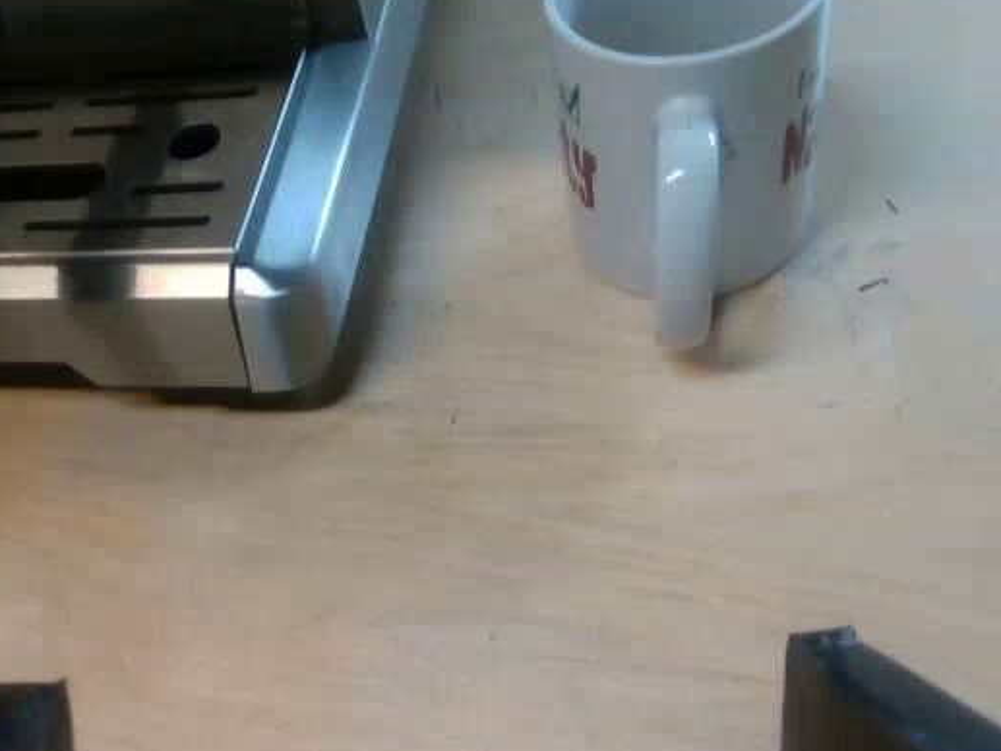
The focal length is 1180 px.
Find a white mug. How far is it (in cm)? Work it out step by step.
Position in the image: (732, 126)
Endpoints: (564, 170), (816, 170)
Size in pixels = 816 − 564 = 252 px
Real size ≈ 7.8 cm
Distance from the camera = focal length × real size ÷ size in pixels = 1180 × 7.8 ÷ 252 = 36.5 cm
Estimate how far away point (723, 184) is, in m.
0.354
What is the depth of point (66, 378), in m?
0.433
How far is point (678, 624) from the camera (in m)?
0.328
